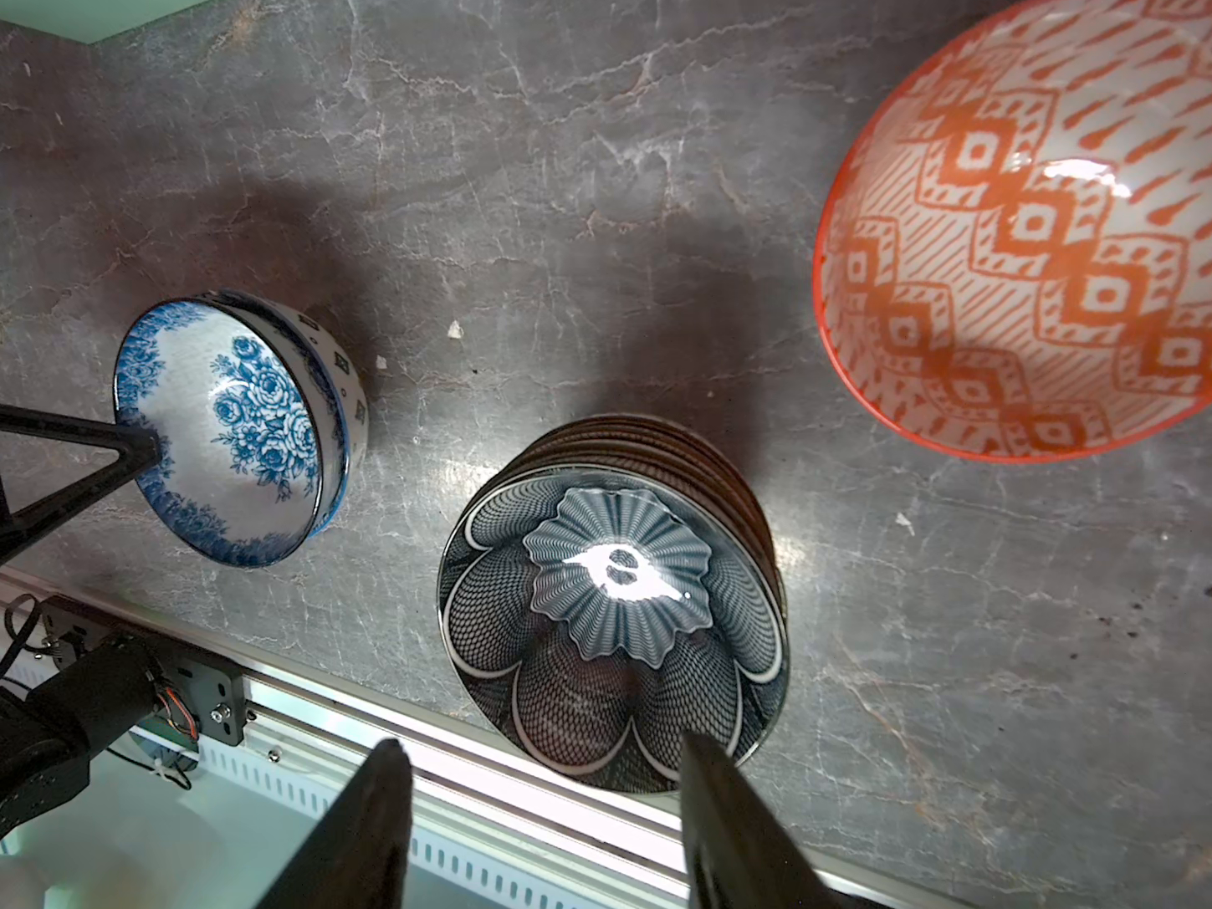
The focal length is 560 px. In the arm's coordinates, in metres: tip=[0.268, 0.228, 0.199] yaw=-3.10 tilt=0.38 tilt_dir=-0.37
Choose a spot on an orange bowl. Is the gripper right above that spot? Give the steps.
Orange bowl: pixel (1079, 239)
Where the gripper would land: (655, 498)
Offset right in the image ≈ 0.126 m
Offset up in the image ≈ 0.083 m
Image right, in the arm's axes = (cos(yaw), sin(yaw)) = (cos(-3.10), sin(-3.10)) = (-0.999, -0.042)
Image up, in the arm's axes = (-sin(yaw), cos(yaw)) = (0.042, -0.999)
Move = offset right × image right + offset up × image up = 0.126 × (-0.999, -0.042) + 0.083 × (0.042, -0.999) = (-0.122, -0.088) m
New position = tip + move = (0.268, 0.228) + (-0.122, -0.088) = (0.146, 0.140) m
Length of the move = √((-0.122)² + (-0.088)²) = 0.150 m
Lined up (within 0.02 m)? 0.150 ≥ 0.02, so no
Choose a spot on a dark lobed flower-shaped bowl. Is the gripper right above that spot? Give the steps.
Dark lobed flower-shaped bowl: pixel (611, 601)
Where the gripper would land: (655, 498)
Offset right in the image ≈ -0.015 m
Offset up in the image ≈ -0.047 m
Image right, in the arm's axes = (cos(yaw), sin(yaw)) = (cos(-3.10), sin(-3.10)) = (-0.999, -0.042)
Image up, in the arm's axes = (-sin(yaw), cos(yaw)) = (0.042, -0.999)
Move = offset right × image right + offset up × image up = -0.015 × (-0.999, -0.042) + (-0.047) × (0.042, -0.999) = (0.013, 0.048) m
New position = tip + move = (0.268, 0.228) + (0.013, 0.048) = (0.281, 0.276) m
Length of the move = √(0.013² + 0.048²) = 0.050 m
Lined up (within 0.02 m)? 0.050 ≥ 0.02, so no
